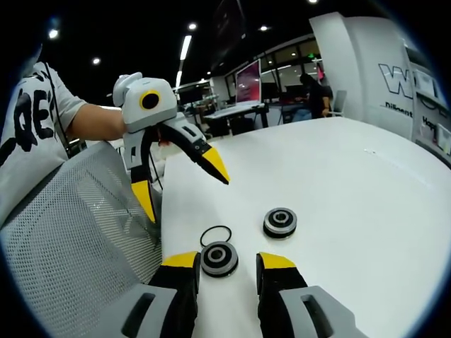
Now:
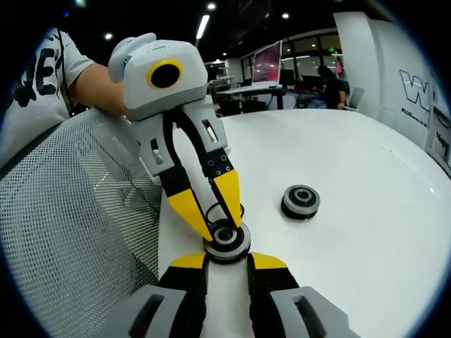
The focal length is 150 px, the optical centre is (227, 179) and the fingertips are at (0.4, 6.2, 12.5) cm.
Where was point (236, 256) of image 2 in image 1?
[226, 271]
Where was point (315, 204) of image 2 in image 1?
[292, 223]
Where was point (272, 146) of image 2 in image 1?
[256, 169]
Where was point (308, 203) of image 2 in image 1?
[286, 223]
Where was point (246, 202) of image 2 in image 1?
[232, 225]
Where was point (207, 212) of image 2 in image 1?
[202, 237]
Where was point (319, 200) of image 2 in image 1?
[296, 219]
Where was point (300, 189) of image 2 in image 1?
[278, 212]
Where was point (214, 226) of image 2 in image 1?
[207, 248]
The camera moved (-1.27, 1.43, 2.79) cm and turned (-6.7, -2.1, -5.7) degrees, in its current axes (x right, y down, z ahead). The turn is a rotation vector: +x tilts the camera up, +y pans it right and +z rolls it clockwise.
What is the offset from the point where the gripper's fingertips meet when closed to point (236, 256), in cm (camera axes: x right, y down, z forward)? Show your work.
Match in image 1: (226, 271)
Lens distortion: too large to triangulate
Depth ≈ 11.1 cm
Right of the camera ≈ 0.7 cm
Down from the camera ≈ 6.2 cm
Offset = (right, down, depth) − fingertips = (0.7, 6.2, 11.1) − (0.4, 6.2, 12.5) = (0.3, 0.0, -1.4) cm
Would closing now pinch that exact spot? yes
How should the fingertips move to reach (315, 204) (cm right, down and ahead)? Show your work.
Match in image 1: (292, 223)
Lens distortion: too large to triangulate
Depth ≈ 13.4 cm
Right of the camera ≈ 9.0 cm
Down from the camera ≈ 2.6 cm
Offset = (right, down, depth) − fingertips = (9.0, 2.6, 13.4) − (0.4, 6.2, 12.5) = (8.6, -3.6, 0.9) cm
Would closing now pinch that exact spot? no
